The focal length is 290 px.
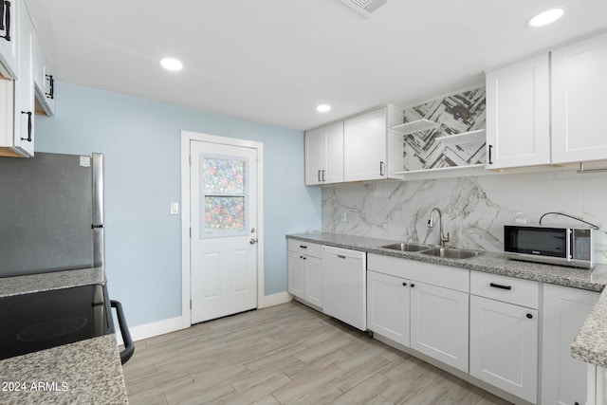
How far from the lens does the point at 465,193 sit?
267 centimetres

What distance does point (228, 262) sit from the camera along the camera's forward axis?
11.1 ft

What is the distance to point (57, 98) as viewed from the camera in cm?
246

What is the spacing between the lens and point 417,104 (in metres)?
3.03

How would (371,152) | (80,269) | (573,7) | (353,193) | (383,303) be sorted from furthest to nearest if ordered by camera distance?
1. (353,193)
2. (371,152)
3. (383,303)
4. (80,269)
5. (573,7)

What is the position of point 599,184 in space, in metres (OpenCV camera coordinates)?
(2.02, -0.12, 1.97)

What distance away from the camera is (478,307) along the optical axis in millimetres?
1991

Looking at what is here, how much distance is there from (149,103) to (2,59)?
1.76 m

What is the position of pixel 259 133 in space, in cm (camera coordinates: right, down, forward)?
(-56, -87, 365)

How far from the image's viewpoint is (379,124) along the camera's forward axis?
306cm

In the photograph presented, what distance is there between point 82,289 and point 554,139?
2954 mm

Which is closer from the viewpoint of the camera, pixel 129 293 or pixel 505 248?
pixel 505 248

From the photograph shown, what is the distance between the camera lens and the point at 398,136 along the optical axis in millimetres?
3117

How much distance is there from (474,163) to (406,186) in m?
0.72

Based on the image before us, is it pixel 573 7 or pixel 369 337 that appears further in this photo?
pixel 369 337

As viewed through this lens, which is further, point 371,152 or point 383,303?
point 371,152

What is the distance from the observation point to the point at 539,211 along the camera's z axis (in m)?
2.22

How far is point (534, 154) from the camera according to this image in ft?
6.51

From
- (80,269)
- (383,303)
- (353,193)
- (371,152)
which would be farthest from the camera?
(353,193)

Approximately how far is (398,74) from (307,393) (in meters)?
2.50

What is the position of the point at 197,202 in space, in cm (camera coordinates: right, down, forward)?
(-116, 0, 318)

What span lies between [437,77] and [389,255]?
1551 mm

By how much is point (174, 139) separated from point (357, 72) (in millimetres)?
1957
